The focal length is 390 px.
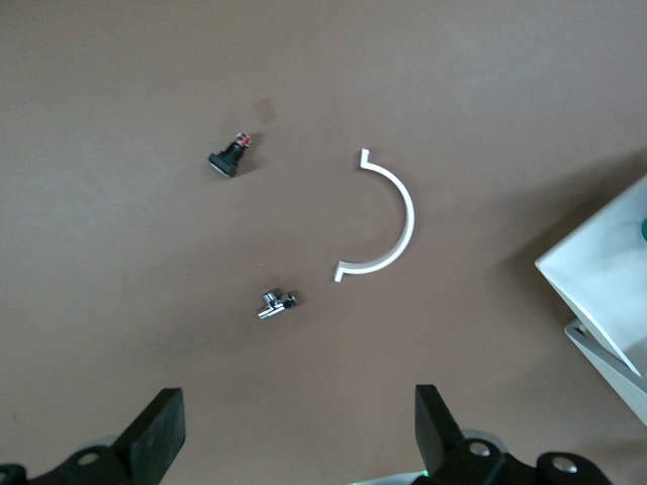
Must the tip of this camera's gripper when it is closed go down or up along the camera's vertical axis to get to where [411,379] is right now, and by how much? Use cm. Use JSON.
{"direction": "down", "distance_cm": 15.2}

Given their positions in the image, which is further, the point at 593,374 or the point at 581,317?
the point at 593,374

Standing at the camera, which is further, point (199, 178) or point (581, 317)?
point (199, 178)

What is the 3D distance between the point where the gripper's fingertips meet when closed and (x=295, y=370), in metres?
0.49

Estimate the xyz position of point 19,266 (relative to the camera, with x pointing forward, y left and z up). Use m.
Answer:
(0.615, 0.486, -0.031)

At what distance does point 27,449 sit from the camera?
695 mm

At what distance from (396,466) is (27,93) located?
2.684 ft

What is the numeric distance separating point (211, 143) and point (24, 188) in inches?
11.74

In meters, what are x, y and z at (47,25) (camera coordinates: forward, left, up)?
(0.529, 0.380, 0.301)

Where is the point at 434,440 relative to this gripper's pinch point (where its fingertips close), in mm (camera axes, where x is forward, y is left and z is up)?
(-43, -44, 2)

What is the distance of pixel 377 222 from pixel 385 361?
0.23 meters

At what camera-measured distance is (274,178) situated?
0.56 meters

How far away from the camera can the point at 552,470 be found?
0.306ft

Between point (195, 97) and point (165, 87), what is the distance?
0.04 metres

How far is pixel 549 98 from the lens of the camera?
52.4cm

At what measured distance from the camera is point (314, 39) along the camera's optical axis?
519 mm

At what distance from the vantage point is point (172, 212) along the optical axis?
0.58m

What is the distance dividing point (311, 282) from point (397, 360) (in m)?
0.19

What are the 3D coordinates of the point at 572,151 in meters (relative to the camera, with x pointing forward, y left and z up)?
(0.538, -0.341, 0.133)

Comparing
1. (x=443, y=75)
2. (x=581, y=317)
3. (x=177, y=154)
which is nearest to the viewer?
(x=581, y=317)

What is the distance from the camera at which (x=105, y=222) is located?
0.59 meters

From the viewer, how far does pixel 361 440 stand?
663 millimetres

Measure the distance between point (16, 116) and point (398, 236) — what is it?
0.58 m

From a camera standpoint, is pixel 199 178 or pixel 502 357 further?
pixel 502 357

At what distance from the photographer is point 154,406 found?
0.13 meters

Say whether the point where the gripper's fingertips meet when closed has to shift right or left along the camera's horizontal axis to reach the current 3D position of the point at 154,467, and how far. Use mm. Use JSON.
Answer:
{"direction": "left", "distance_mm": 45}

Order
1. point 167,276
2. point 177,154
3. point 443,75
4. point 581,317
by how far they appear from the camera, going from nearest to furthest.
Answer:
1. point 581,317
2. point 443,75
3. point 177,154
4. point 167,276
